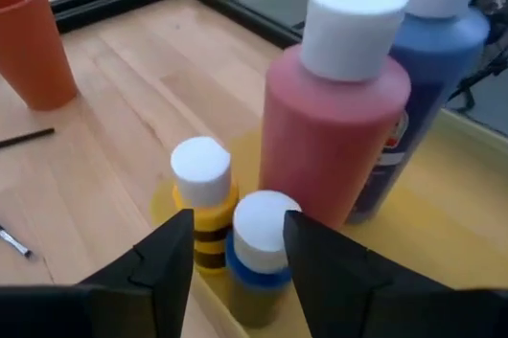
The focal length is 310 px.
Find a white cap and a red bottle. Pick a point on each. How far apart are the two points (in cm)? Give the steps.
White cap: pixel (352, 27), depth ≈ 8.6 cm
Red bottle: pixel (336, 85), depth ≈ 9.8 cm
Difference in the image plane ≈ 1.3 cm
Depth difference = 9.8 - 8.6 = 1.2 cm
Straight-line distance = sqrt(difference in the image plane^2 + depth difference^2) = sqrt(1.3^2 + 1.2^2) = 1.8 cm
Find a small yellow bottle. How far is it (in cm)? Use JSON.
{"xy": [205, 191], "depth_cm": 13.4}
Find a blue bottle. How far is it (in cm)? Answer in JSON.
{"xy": [441, 36], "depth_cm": 11.8}
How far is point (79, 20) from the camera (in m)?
0.445
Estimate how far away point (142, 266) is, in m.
0.065
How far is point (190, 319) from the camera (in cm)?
19.0
